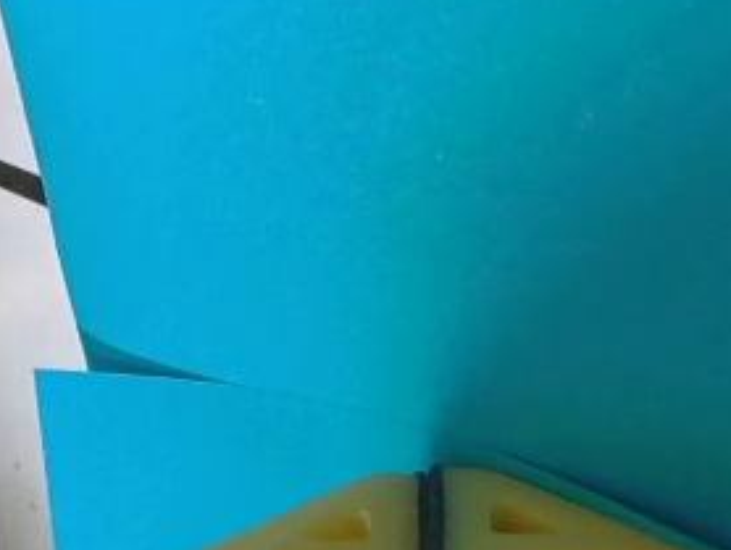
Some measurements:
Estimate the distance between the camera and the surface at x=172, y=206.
Approx. 115 millimeters
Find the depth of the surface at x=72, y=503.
Approx. 153 millimeters
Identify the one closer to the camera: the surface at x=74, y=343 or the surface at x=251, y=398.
The surface at x=251, y=398
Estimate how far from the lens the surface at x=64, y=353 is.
Approx. 144 millimeters
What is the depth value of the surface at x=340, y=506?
Approx. 85 millimeters
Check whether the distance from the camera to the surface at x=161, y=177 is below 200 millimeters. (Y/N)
Y
